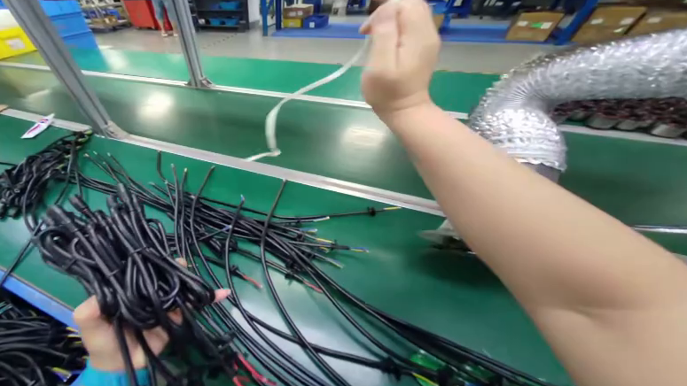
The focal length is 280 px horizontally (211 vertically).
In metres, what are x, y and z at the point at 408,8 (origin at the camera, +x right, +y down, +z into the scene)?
(0.047, -0.180, 0.214)

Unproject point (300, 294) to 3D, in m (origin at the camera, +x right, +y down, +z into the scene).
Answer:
(-0.063, 0.189, 0.417)

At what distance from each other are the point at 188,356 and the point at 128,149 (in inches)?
22.63

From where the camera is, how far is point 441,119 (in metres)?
0.26

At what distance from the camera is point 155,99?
928 millimetres

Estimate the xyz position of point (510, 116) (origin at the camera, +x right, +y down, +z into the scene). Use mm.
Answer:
(207, -137, 445)

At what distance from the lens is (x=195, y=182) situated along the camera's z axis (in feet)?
1.63

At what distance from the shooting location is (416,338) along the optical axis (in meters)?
0.38

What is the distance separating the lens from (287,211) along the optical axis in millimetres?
646

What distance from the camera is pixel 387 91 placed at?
24.7 cm

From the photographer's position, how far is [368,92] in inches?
9.65

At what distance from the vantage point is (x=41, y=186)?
402 mm

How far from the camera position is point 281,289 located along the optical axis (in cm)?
41.2
